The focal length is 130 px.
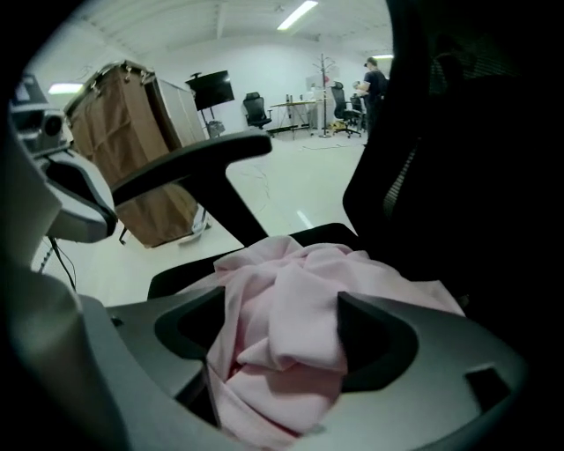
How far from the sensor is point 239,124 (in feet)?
9.234

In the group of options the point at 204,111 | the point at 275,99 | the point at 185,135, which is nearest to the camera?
the point at 185,135

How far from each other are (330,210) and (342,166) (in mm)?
860

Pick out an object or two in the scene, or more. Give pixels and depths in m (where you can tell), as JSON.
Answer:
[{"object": "pink garment", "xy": [299, 292]}, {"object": "brown cart", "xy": [132, 150]}, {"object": "armrest", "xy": [189, 159], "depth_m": 0.115}]

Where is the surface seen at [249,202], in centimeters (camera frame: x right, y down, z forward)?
(-27.0, -19.0, 113.4)

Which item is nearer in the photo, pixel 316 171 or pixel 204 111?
pixel 316 171

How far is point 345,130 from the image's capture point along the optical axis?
256.9 centimetres

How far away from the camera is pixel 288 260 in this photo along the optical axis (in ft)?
0.429

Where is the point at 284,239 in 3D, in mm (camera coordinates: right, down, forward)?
(5, 21, 180)

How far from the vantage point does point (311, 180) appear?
1.274 meters

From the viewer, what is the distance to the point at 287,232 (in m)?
0.855

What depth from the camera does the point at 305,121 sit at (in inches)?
130.49

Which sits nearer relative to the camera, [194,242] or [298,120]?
[194,242]

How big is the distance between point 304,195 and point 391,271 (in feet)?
3.428

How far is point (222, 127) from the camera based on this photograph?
2.377 m

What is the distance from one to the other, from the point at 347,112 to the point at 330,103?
0.513m

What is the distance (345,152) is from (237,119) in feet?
8.932

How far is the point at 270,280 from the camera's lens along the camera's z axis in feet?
0.360
